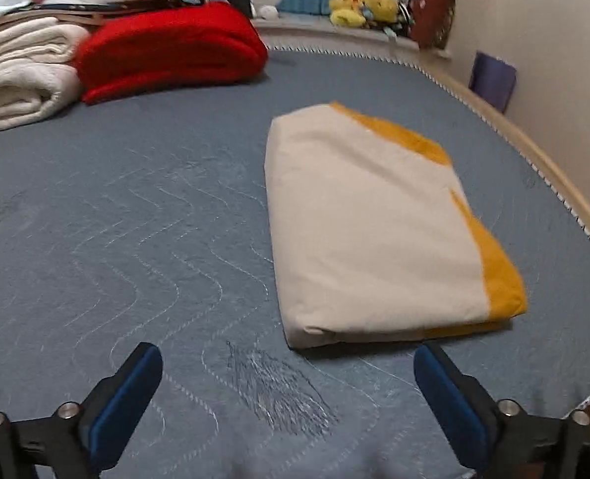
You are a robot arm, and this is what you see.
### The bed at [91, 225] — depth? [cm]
Roughly 39.8 cm

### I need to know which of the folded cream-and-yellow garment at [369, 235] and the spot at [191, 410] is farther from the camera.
The folded cream-and-yellow garment at [369, 235]

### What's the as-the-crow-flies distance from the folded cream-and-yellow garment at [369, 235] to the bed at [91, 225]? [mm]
Roughly 402 mm

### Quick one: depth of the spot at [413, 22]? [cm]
Roughly 119.3 cm

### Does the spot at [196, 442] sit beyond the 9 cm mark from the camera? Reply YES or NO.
YES

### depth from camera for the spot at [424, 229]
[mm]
Roughly 330 mm

